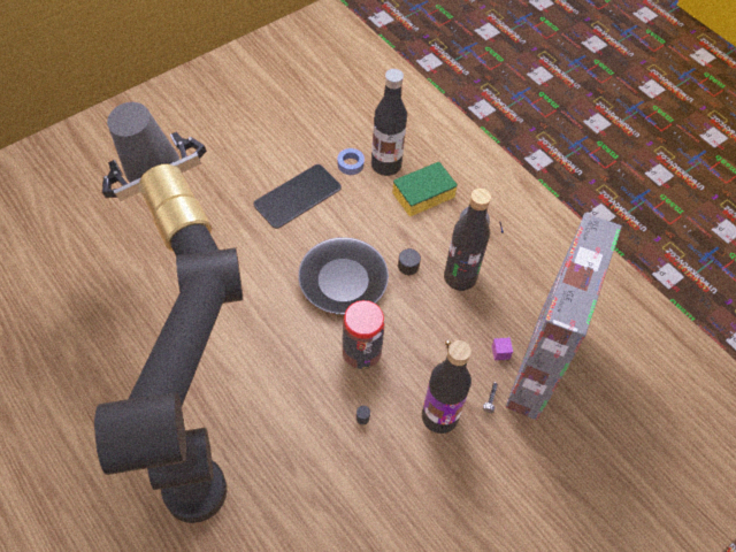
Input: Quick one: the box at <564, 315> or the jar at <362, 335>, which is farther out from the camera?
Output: The jar
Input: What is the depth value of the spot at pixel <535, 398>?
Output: 122.4cm
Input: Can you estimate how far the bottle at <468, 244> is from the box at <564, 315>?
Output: 27.6cm
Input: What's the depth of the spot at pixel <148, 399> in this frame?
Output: 79.7cm
